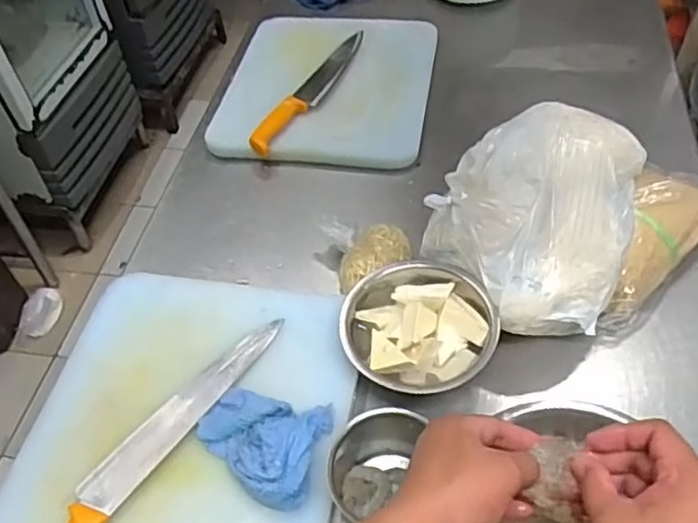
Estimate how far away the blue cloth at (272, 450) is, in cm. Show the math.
Edge pixels: (198, 421), (310, 464)
True span across the view ≈ 12.5 cm
Span in pixels = √((310 − 198)² + (464 − 421)²) = 120 px
Focal length ≈ 660 px
Distance = focal length × true span / span in pixels = 660 × 12.5 / 120 = 68.8 cm
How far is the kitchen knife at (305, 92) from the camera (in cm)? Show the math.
Edge pixels: (363, 35), (253, 150)
True span across the view ≈ 26.2 cm
Span in pixels = √((363 − 253)² + (150 − 35)²) = 159 px
Distance = focal length × true span / span in pixels = 660 × 26.2 / 159 = 108.8 cm
